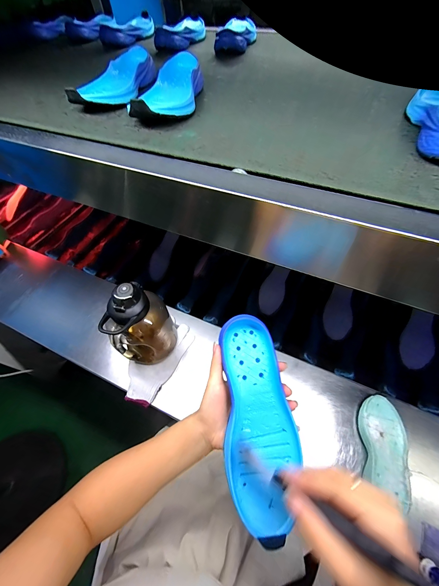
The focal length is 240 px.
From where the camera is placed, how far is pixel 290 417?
298 millimetres

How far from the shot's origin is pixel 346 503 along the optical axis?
18.0 centimetres

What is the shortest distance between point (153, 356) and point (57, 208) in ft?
2.65

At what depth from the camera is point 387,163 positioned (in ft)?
0.98

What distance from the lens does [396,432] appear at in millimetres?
474

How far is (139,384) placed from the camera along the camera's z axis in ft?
1.80

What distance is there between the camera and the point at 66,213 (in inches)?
38.23

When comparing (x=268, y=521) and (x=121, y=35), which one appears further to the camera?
(x=121, y=35)

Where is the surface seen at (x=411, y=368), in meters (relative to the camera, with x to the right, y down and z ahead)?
(0.481, 0.189, 0.594)

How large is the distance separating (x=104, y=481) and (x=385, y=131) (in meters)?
0.61

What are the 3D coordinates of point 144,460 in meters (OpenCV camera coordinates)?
(-0.095, 0.213, 0.302)

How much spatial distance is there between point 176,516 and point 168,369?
0.870 feet

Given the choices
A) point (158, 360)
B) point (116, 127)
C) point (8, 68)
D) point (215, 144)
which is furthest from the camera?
point (8, 68)

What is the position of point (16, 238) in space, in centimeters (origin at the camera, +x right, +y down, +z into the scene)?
(-74.7, -20.1, 87.1)

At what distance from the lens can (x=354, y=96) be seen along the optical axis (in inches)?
16.83

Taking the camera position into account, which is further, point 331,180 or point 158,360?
point 158,360

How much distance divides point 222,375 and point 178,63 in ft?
1.91

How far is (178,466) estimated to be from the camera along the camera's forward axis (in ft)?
0.99

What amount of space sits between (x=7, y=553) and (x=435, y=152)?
60.7cm

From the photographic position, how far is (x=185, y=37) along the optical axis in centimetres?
63.5

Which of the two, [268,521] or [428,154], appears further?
[428,154]

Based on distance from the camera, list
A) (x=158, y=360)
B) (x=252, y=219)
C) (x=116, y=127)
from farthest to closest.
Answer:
1. (x=252, y=219)
2. (x=158, y=360)
3. (x=116, y=127)

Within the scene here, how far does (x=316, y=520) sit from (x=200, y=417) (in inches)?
6.07
